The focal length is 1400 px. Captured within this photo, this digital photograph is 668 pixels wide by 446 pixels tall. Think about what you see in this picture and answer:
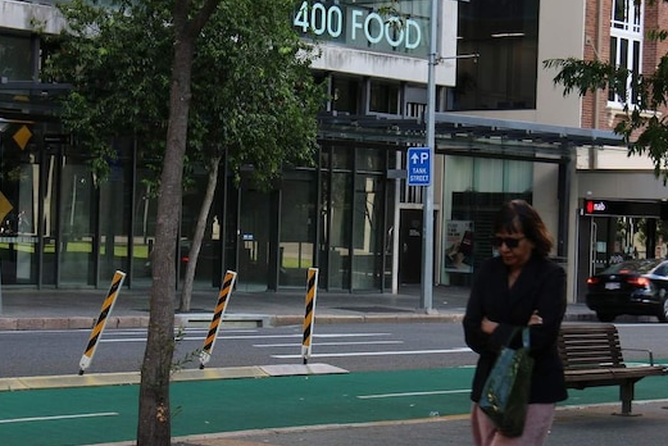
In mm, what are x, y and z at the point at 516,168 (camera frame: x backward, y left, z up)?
(-42987, -5590, 1673)

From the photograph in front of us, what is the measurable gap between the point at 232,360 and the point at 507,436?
1269 centimetres

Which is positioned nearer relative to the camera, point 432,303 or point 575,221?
point 432,303

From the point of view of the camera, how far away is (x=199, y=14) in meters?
10.2

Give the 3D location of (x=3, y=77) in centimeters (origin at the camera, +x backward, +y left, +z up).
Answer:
(-2582, 604, 265)

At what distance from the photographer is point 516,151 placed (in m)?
39.6

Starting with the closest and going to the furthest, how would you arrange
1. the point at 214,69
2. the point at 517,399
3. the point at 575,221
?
the point at 517,399
the point at 214,69
the point at 575,221

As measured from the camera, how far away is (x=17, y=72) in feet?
95.8

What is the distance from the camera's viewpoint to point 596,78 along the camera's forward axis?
50.6 feet

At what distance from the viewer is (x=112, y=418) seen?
13.4 m

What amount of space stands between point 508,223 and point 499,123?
28.9m

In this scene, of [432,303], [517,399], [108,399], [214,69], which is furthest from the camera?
[432,303]

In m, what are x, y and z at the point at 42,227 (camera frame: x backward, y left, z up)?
(-30.20, 6.23, -0.10)

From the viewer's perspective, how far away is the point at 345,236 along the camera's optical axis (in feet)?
118

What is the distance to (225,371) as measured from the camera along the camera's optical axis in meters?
17.1

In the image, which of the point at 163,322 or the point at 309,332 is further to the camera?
the point at 309,332

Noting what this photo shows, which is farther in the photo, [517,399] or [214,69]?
[214,69]

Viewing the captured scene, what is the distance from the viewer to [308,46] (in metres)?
28.2

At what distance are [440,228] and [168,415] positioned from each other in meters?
34.2

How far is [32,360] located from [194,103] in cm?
934

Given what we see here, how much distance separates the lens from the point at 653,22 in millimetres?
42170

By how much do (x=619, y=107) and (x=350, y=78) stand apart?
440 inches

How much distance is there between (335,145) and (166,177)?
83.3ft
